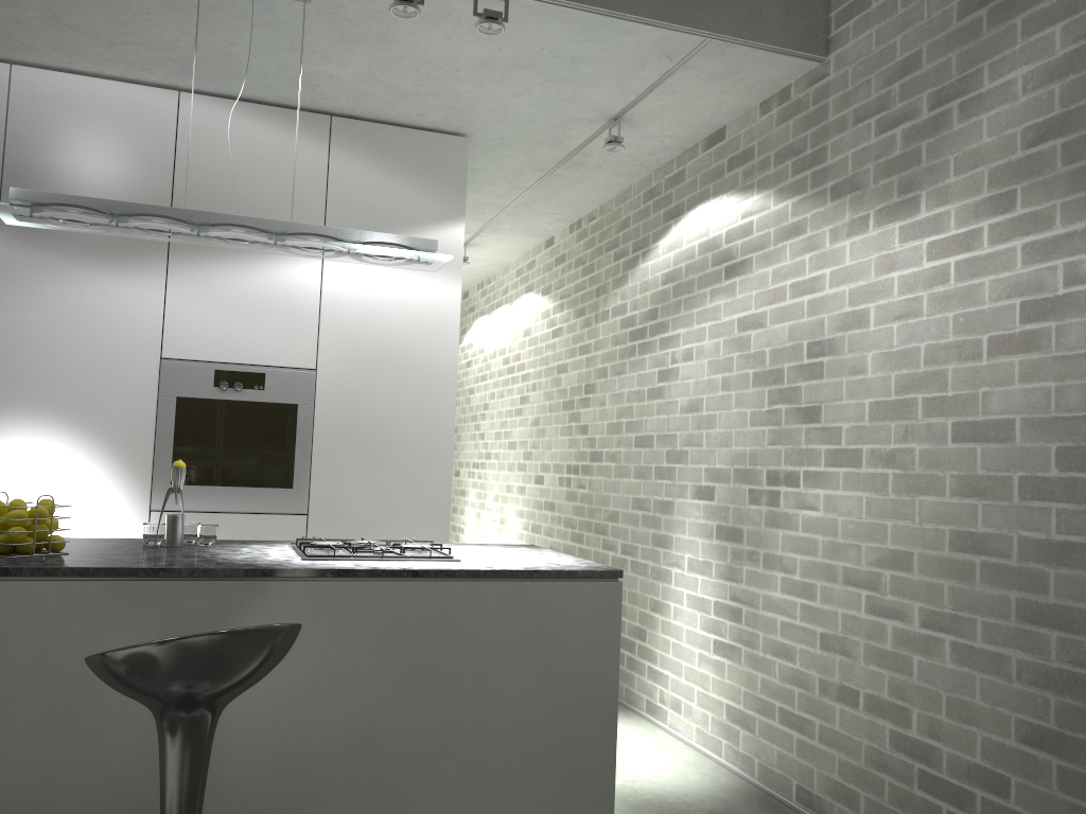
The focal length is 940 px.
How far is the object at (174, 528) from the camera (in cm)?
308.7
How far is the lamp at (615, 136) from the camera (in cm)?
456.7
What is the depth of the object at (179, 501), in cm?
310.7
